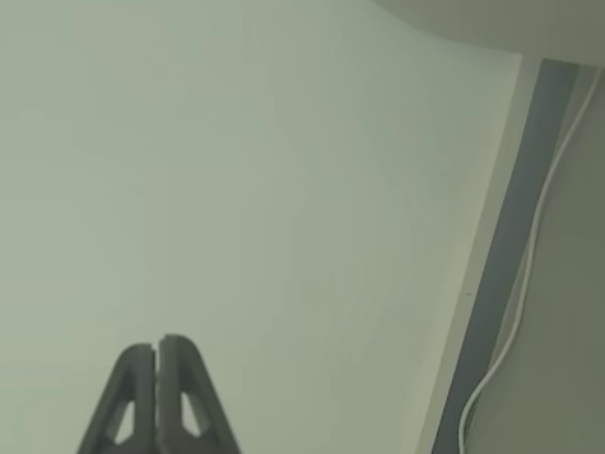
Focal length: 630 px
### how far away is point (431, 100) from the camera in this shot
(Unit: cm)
Approximately 72.8 centimetres.

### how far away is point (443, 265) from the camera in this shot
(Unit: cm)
Approximately 81.6 centimetres.

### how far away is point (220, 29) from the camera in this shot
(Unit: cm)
Approximately 62.1 centimetres.

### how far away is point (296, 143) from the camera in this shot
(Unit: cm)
Approximately 69.2 centimetres.

